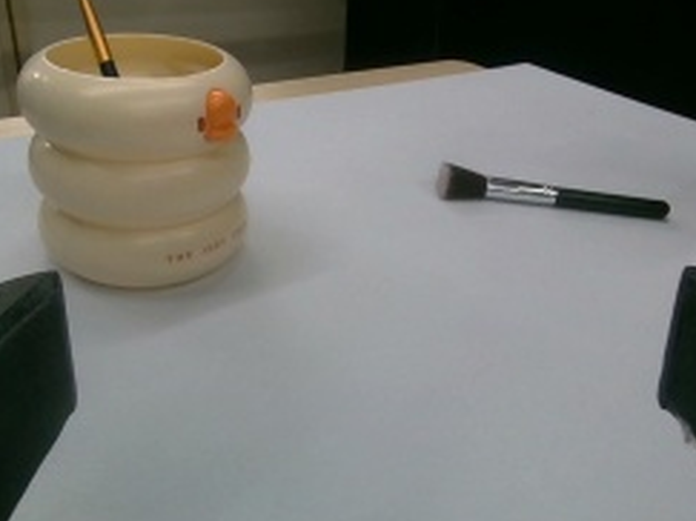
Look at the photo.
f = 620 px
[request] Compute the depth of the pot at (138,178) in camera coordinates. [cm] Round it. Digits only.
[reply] 26
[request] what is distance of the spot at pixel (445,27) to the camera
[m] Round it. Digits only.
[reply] 1.57
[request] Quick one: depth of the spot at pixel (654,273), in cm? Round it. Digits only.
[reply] 36
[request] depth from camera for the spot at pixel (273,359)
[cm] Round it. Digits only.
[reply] 26
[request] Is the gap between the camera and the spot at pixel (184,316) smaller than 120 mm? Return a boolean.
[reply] False
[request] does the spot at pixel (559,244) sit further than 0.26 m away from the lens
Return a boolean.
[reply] True
